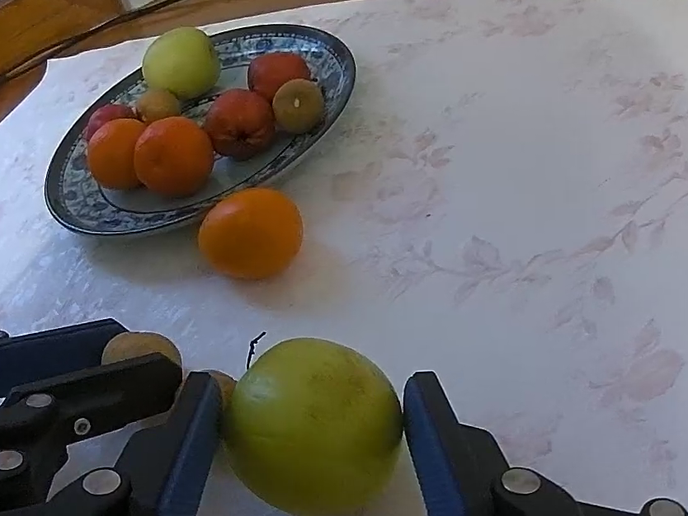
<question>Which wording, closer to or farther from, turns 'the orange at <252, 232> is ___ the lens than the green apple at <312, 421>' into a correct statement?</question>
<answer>farther from</answer>
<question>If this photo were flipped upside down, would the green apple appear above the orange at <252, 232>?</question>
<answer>yes</answer>
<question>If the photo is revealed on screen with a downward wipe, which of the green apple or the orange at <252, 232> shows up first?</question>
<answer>the orange</answer>
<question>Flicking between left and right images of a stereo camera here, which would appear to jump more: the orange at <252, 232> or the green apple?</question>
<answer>the green apple</answer>
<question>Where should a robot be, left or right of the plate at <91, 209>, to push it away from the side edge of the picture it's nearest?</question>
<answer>left</answer>
